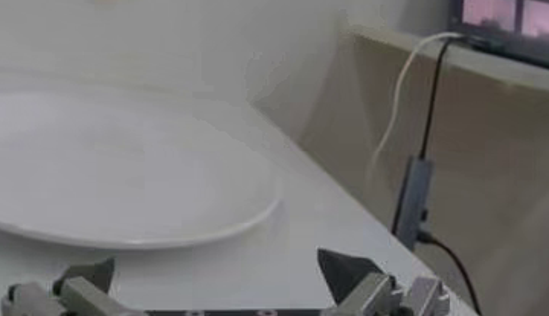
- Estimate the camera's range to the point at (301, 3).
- roughly 80.7 centimeters
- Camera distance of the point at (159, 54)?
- roughly 75.6 centimeters
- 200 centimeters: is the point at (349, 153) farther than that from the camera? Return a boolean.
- false
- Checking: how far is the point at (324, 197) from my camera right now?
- roughly 51.2 centimeters
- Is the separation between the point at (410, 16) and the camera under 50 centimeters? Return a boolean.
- false
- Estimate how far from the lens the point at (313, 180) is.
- roughly 54.8 centimeters
